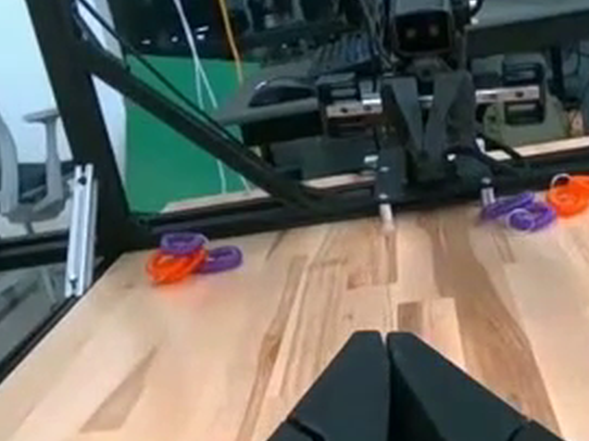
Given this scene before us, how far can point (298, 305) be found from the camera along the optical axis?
0.59 meters

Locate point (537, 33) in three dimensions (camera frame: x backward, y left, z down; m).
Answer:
(-1.195, -0.414, -0.317)

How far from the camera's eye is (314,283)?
2.046 feet

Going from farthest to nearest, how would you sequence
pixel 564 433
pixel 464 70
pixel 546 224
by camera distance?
pixel 546 224 → pixel 464 70 → pixel 564 433

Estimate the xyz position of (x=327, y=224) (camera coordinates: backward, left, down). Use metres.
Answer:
(-0.765, -0.036, 0.005)

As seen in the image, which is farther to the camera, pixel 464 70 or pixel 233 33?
pixel 233 33

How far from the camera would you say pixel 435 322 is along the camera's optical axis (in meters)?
0.51

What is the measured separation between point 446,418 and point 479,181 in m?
0.69

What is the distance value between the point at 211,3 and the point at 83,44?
3.02m

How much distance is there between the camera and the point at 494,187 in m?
0.74

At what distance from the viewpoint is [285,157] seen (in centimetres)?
109.8

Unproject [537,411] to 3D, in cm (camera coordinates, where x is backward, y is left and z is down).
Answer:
(-38.7, -13.6, 10.7)

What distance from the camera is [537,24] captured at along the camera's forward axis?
3.909 feet

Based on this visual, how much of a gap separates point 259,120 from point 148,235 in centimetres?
39.1

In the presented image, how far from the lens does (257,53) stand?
3.64 metres

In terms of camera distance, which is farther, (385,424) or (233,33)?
(233,33)

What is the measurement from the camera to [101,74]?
2.434 feet

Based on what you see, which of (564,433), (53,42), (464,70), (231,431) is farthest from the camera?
(53,42)

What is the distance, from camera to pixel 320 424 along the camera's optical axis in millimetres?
74

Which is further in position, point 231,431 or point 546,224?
point 546,224

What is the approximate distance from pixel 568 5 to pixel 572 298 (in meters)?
0.91

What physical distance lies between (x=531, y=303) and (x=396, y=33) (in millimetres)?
233

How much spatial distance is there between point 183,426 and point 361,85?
1.012 ft
